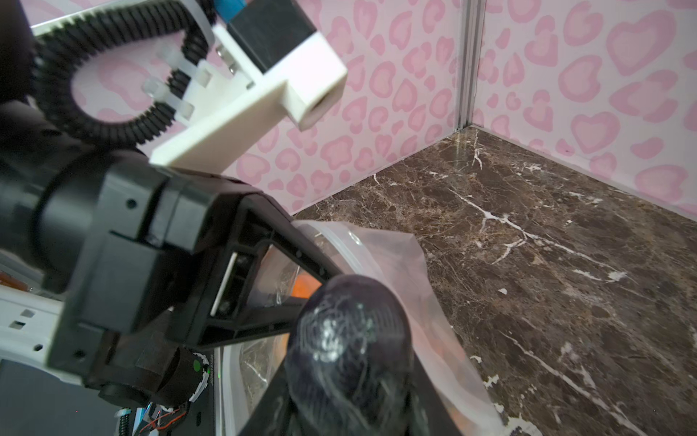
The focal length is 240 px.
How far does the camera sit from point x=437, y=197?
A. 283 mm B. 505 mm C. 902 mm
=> B
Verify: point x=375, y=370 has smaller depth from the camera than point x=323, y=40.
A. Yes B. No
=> A
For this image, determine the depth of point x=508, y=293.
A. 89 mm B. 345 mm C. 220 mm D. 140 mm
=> B
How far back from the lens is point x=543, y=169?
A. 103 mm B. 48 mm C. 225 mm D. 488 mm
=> D
